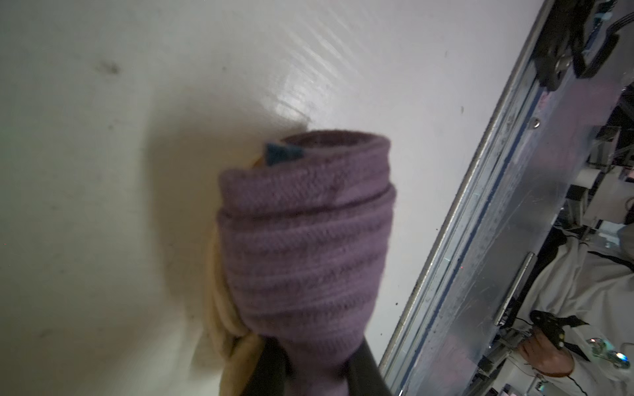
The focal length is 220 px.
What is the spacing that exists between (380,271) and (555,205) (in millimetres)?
628

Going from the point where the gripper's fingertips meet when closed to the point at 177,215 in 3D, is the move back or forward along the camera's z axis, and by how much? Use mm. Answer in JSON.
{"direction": "back", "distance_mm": 21}

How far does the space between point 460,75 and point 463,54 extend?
10 mm

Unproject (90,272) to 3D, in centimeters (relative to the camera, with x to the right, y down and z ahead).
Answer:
(-6.6, 2.0, 6.4)

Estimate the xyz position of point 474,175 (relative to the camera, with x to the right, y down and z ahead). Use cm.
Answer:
(13.9, -1.8, 19.3)

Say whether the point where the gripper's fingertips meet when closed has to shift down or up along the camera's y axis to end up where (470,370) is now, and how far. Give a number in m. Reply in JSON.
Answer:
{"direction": "down", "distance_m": 0.330}

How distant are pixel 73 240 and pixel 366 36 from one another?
117 millimetres

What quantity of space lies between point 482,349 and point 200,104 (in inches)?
27.97

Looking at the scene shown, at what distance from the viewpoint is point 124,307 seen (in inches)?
2.87

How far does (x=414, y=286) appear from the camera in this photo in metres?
0.203

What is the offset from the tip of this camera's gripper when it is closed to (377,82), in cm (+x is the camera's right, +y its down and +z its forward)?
(2.8, -10.0, 0.6)

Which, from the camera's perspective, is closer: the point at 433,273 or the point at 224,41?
the point at 224,41

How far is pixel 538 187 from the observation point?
1.072ft

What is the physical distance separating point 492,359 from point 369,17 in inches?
31.26

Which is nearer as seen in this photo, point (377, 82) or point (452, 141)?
point (377, 82)

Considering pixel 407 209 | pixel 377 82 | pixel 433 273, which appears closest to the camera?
pixel 377 82

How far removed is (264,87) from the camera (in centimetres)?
7.4

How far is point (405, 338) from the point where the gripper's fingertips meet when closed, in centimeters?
18.0

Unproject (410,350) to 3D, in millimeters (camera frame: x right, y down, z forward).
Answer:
(102, 156, 240)

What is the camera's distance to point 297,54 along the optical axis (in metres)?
0.077

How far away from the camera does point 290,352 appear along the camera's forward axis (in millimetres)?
67

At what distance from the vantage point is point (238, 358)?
80mm

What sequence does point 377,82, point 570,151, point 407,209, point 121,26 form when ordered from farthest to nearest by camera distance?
point 570,151 → point 407,209 → point 377,82 → point 121,26

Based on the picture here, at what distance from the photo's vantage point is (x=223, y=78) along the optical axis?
0.220 feet

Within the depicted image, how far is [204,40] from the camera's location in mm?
62

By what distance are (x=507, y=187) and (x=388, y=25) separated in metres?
0.244

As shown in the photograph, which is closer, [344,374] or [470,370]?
[344,374]
